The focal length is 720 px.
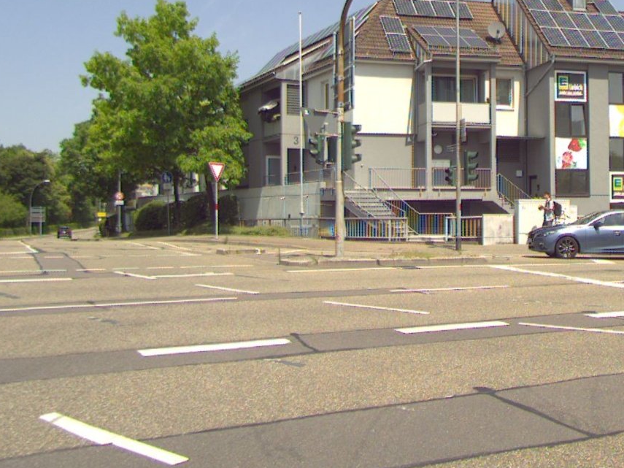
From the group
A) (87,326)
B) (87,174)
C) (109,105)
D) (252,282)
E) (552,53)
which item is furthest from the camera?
(87,174)

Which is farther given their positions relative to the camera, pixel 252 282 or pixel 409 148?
pixel 409 148

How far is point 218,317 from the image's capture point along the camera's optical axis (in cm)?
868

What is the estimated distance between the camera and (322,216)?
102ft

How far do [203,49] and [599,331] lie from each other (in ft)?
99.0

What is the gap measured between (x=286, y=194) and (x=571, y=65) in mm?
14696

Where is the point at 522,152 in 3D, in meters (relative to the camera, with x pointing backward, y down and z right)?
(-33.56, -3.77, 10.13)

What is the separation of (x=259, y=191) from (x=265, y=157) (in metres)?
1.85

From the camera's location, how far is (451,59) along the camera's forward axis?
31.5m

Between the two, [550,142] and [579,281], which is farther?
[550,142]

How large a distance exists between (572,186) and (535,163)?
3.20 metres

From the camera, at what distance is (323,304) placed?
389 inches

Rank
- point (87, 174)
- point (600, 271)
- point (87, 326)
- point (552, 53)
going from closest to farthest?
point (87, 326) < point (600, 271) < point (552, 53) < point (87, 174)

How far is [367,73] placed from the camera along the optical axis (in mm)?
32212

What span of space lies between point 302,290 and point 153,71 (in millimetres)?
27263

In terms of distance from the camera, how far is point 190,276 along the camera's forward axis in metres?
13.2

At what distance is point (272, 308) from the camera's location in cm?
957

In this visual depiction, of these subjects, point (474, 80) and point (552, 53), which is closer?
point (552, 53)

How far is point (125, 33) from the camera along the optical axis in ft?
118

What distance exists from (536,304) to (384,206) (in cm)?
1981

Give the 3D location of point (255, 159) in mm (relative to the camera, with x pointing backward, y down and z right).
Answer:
(-39078, -3881, -2925)

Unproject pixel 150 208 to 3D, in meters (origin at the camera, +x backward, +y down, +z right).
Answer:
(-53.39, -1.80, -11.52)

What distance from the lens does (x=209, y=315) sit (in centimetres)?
886
